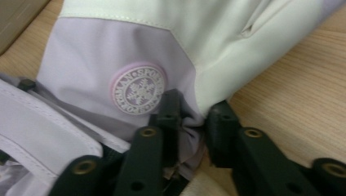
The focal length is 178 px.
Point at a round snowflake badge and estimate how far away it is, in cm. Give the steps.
Location: (139, 87)
Endpoints: (112, 90), (164, 90)
Span in the image = 164 - 112 = 52 px
Actual span ~ 2.5 cm
Distance from the camera = focal length * actual span / span in the image = 178 * 2.5 / 52 = 8.6 cm
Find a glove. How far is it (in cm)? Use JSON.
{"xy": [123, 49], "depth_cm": 7.3}
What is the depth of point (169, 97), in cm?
8.8
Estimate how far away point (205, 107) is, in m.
0.088
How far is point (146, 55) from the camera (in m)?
0.078
